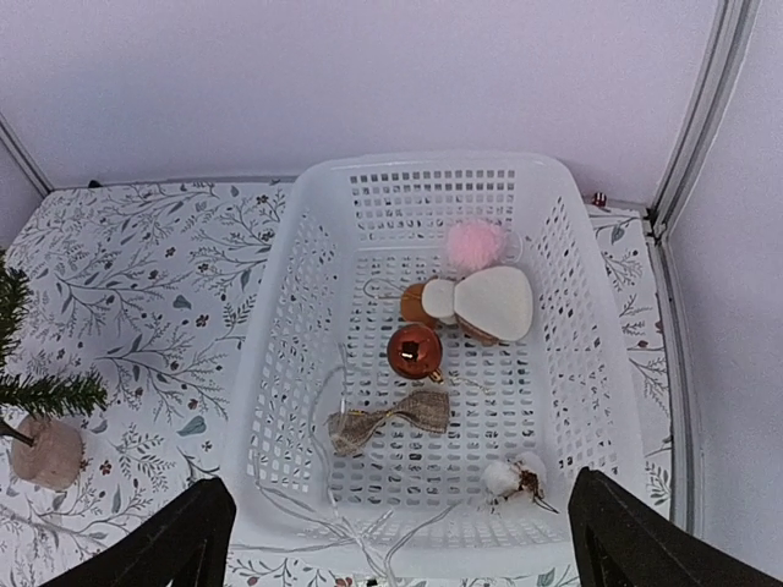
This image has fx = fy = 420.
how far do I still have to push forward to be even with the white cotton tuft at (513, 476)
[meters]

Around 0.131 m forward.

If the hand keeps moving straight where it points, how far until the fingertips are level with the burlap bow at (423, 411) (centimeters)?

20.5 cm forward.

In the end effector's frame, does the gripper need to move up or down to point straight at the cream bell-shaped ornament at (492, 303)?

Shift down.

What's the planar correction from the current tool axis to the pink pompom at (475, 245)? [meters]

The alignment correction needed for the pink pompom at (475, 245) in the tool frame is 0.078 m to the right and 0.040 m down.

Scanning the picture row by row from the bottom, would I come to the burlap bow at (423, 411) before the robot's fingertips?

No.

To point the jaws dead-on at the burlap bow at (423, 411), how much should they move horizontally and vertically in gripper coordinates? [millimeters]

The in-plane displacement from the gripper axis to the burlap bow at (423, 411) amounts to 26 mm to the right and 151 mm down.

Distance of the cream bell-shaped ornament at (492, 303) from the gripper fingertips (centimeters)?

Looks like 30.0 cm.

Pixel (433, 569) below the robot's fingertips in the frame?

Yes.

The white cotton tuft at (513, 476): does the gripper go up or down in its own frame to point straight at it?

In the gripper's own frame, the vertical direction toward the white cotton tuft at (513, 476) is down.

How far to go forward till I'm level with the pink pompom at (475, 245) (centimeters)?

I'd say 31.0 cm.

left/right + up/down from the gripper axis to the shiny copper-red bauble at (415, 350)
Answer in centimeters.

The gripper should go 1.8 cm to the right and 10.1 cm down.

